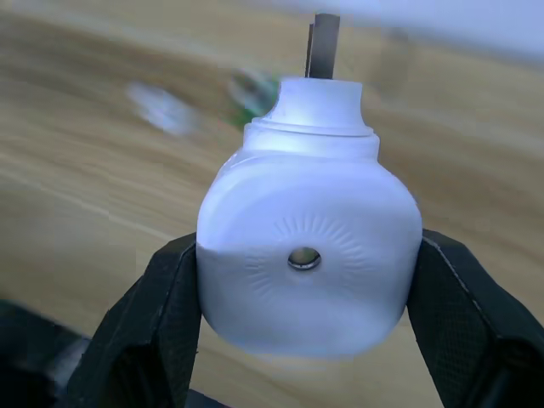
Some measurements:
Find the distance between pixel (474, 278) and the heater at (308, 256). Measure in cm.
around 3.7 centimetres
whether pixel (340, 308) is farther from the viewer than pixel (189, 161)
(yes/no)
no
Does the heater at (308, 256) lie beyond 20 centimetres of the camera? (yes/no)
no
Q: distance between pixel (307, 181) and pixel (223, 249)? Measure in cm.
around 2.6 centimetres
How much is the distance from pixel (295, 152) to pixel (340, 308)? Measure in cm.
around 4.2 centimetres
